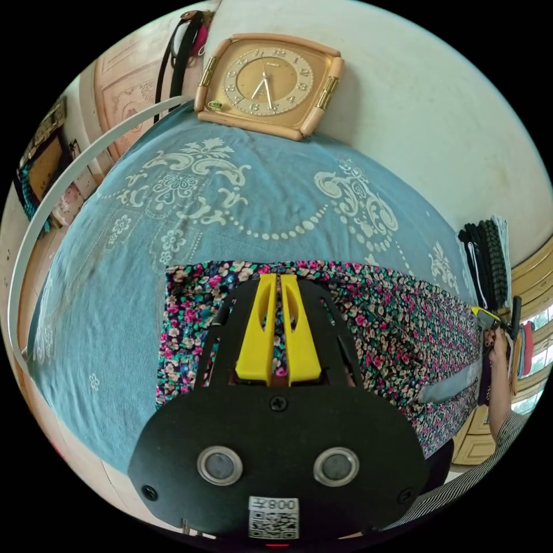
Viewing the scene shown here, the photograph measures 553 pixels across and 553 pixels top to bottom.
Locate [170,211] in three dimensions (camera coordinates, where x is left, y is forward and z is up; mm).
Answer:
(181, 224, 117)

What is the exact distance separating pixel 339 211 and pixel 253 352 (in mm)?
338

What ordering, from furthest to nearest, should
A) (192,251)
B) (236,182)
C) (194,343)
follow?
(236,182) → (192,251) → (194,343)

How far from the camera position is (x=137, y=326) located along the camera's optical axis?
160 millimetres

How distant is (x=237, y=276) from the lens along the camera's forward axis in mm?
191

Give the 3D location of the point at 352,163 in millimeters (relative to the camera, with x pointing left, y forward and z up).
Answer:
(-245, 415, 382)

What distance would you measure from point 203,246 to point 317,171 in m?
0.336

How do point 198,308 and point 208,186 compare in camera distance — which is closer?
point 198,308

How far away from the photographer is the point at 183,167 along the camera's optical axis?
0.854ft

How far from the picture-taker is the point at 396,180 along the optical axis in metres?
0.477

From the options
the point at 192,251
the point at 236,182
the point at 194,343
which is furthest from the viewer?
the point at 236,182

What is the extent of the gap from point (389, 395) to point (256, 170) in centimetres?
51.0

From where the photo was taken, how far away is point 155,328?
0.548 ft

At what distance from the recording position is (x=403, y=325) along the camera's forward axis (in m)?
0.257

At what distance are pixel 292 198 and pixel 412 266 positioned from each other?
34.0 cm

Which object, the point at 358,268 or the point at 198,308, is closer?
the point at 198,308

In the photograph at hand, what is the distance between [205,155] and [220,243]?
257mm

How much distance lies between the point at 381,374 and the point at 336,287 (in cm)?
17.1

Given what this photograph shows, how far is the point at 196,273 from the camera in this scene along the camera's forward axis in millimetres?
180

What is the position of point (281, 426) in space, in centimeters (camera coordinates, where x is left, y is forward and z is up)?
(-0.1, 4.0, -4.7)

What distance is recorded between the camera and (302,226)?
0.277m

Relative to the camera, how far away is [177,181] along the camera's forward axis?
245 mm

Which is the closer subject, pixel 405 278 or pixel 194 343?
pixel 194 343
